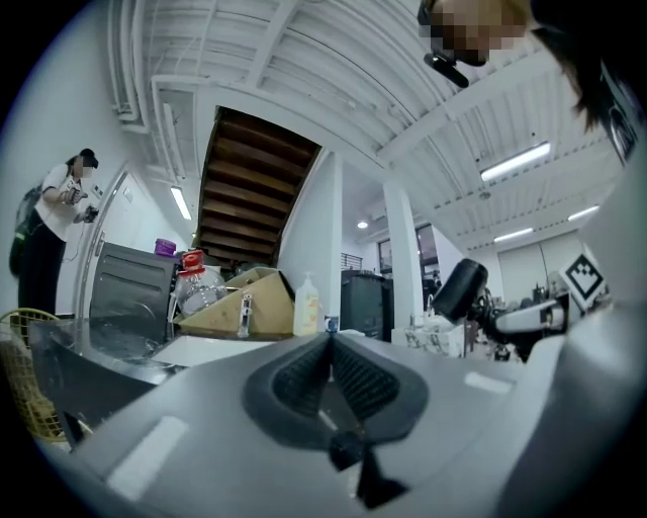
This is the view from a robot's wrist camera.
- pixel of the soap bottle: column 306, row 306
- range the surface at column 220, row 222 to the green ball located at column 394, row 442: not visible
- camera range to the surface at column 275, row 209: 2.02 metres
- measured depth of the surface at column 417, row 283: 1.47 metres
